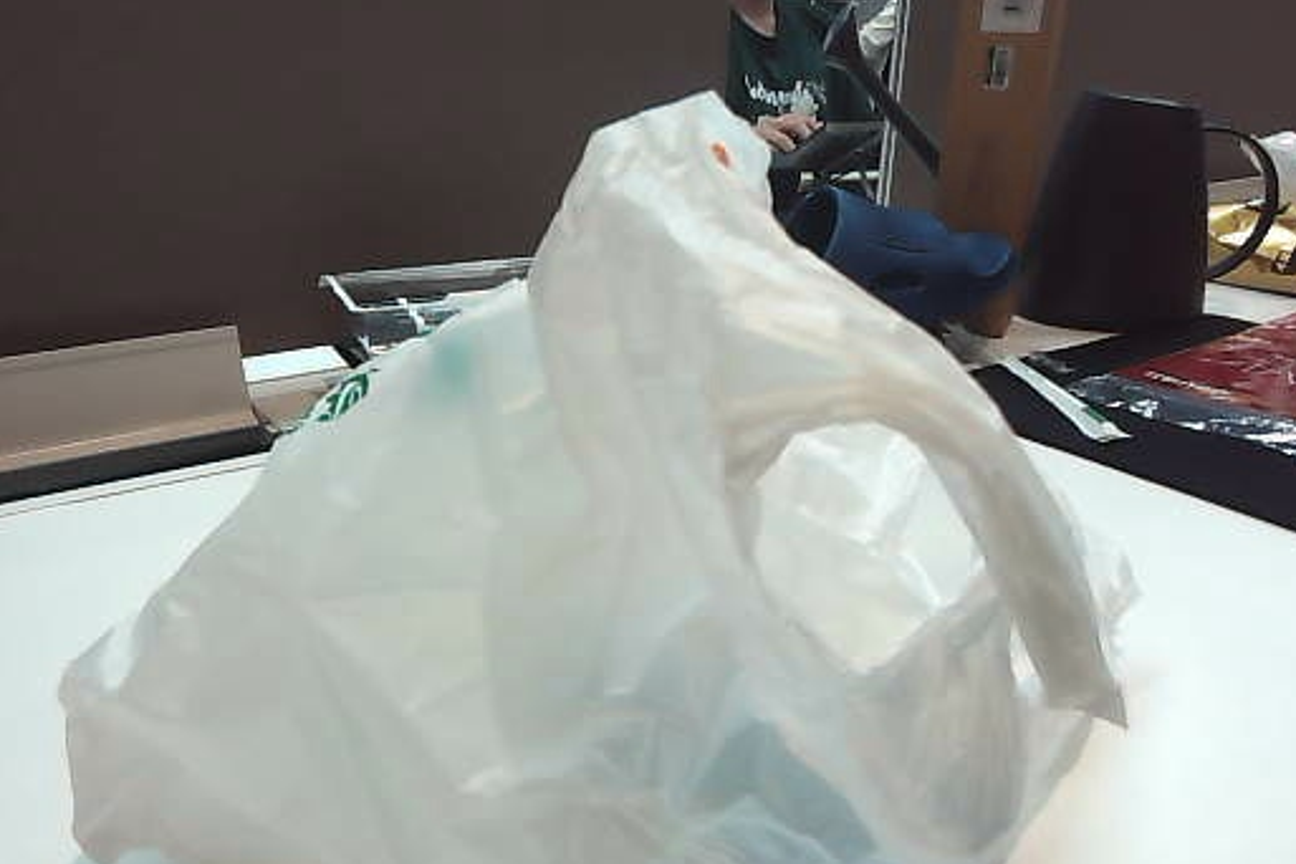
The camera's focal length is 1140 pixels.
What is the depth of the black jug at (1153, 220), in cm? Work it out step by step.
True size ~ 16.6 cm
Edges: (1132, 328), (1176, 105)
Size in the image = sqrt((1176 - 1132)**2 + (328 - 105)**2) = 227 px
Depth = focal length * true size / size in the image = 1140 * 16.6 / 227 = 83.4 cm
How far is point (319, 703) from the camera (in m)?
0.282
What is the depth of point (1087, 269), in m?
0.907
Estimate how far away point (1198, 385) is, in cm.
76.0
